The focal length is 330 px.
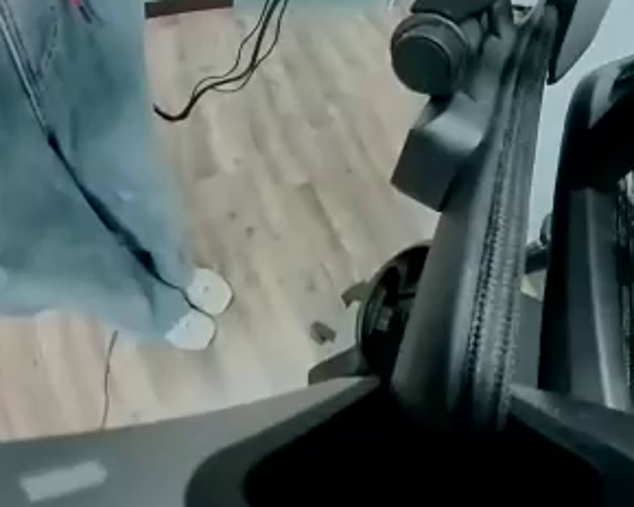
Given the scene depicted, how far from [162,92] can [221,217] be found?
0.614 m

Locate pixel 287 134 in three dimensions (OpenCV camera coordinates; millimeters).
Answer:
(-129, -455, 1275)

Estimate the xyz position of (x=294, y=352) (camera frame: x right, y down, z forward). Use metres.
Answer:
(-0.077, 0.301, 1.028)

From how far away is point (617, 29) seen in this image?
604 millimetres

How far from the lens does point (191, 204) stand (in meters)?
1.155

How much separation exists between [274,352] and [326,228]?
444 mm

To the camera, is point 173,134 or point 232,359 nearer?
point 232,359

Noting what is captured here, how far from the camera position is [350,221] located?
1187 millimetres

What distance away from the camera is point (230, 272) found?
1096 millimetres

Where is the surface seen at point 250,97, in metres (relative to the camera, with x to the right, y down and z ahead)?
(-0.297, -0.621, 1.315)

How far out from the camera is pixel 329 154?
4.152 feet

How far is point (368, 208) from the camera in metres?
1.209

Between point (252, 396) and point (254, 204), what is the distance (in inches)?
24.02

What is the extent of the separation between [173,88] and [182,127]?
210mm

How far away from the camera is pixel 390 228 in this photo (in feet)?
3.911

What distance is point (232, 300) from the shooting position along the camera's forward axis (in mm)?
1071

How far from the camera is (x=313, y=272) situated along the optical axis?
1.116 m

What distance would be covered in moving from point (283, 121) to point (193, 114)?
0.348m

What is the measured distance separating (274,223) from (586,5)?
108.1 centimetres
